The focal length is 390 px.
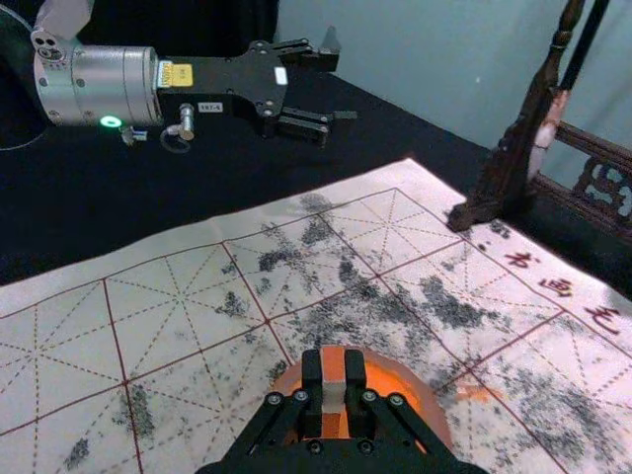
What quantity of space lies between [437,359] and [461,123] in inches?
14.31

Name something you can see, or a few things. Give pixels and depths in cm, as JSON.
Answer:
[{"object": "round dish", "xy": [432, 407], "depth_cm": 21.4}, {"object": "block", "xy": [333, 394], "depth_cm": 15.4}]

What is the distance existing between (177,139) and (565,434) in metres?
0.329

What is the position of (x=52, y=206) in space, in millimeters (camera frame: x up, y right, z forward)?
(30, -257, 379)

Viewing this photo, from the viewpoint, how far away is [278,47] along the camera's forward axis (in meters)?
0.320

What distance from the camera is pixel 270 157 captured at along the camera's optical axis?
47.0cm

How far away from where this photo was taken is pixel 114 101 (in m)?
0.269

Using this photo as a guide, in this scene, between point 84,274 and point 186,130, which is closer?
point 186,130

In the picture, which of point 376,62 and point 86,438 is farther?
point 376,62

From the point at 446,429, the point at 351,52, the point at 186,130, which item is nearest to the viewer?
the point at 446,429

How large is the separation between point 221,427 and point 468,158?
403mm

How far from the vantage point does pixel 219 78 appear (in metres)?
0.289

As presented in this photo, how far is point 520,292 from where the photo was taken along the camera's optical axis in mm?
301

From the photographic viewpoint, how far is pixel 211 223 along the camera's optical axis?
366mm

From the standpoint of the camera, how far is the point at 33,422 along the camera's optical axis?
22.3cm

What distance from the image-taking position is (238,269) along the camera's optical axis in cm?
32.0

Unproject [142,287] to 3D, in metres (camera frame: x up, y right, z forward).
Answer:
(-0.039, -0.133, 0.302)

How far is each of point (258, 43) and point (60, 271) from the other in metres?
0.246
